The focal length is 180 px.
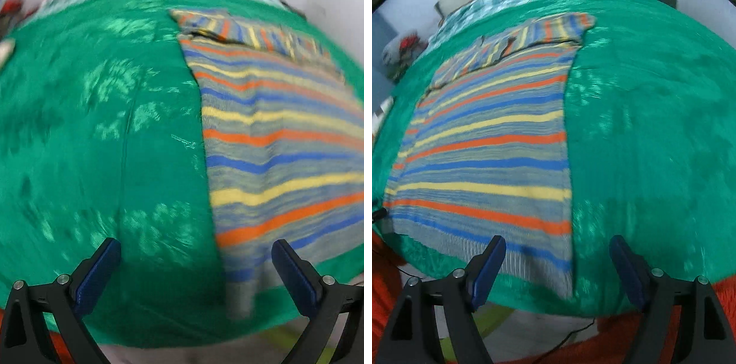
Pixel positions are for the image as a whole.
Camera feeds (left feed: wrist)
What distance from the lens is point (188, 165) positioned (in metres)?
0.142

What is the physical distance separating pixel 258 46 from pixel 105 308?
1.382 feet

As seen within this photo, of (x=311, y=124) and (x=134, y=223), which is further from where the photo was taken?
(x=311, y=124)

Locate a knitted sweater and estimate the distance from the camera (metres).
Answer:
(280,145), 0.157 metres

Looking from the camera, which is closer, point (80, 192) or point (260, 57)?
point (80, 192)

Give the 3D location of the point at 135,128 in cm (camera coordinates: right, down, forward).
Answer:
(-4.0, -4.6, 15.0)

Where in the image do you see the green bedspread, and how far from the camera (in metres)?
(78, 139), 0.143 metres

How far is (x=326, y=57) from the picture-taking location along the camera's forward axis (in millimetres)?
295

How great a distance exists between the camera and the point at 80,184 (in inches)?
5.08

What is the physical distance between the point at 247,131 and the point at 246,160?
0.032m

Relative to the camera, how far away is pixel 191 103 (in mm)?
168

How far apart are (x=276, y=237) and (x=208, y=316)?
0.268ft

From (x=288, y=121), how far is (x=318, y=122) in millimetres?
56

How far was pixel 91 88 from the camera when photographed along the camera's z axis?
16.8 centimetres

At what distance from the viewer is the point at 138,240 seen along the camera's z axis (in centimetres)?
12.0

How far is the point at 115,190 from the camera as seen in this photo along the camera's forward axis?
0.426 ft

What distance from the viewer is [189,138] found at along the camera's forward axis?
15.2 cm

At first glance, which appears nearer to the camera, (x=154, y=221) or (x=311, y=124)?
(x=154, y=221)

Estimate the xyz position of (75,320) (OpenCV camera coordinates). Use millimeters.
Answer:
(-37, 46, 41)
